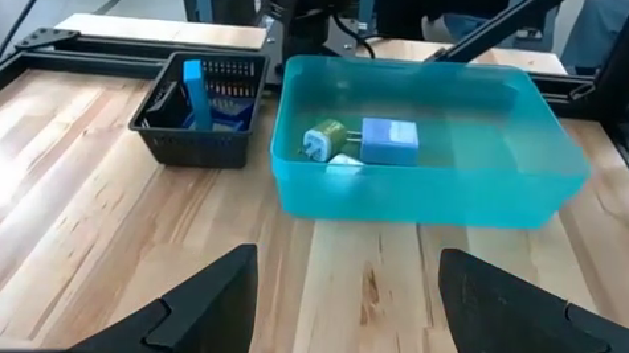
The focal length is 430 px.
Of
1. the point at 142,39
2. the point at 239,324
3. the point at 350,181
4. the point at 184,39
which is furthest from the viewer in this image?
the point at 184,39

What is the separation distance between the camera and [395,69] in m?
0.479

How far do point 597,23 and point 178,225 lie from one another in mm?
2134

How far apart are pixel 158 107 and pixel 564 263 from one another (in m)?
0.389

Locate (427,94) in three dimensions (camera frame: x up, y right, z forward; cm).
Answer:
(9.3, 12.8, 49.5)

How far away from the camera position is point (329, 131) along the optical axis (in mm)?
426

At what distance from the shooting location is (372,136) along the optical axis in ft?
1.394

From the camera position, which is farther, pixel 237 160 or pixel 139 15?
pixel 139 15

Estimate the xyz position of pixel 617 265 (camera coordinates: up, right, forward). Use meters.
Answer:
(-0.073, 0.251, 0.351)

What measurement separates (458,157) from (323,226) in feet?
0.575

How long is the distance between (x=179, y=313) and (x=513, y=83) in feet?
1.583

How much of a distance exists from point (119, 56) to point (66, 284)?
352 mm

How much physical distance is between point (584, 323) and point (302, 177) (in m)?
0.284

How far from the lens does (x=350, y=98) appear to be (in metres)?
0.502

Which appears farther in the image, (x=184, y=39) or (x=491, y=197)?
(x=184, y=39)

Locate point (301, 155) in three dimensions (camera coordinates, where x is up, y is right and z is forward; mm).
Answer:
(21, -14, 437)

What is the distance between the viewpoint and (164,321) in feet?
0.215

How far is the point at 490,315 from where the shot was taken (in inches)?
3.17

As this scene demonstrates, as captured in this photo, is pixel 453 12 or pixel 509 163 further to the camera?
pixel 453 12

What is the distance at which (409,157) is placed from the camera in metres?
0.424

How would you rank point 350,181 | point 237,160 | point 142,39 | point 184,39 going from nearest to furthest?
point 350,181 → point 237,160 → point 142,39 → point 184,39

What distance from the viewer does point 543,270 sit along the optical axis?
1.130ft

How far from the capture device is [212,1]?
1.543m
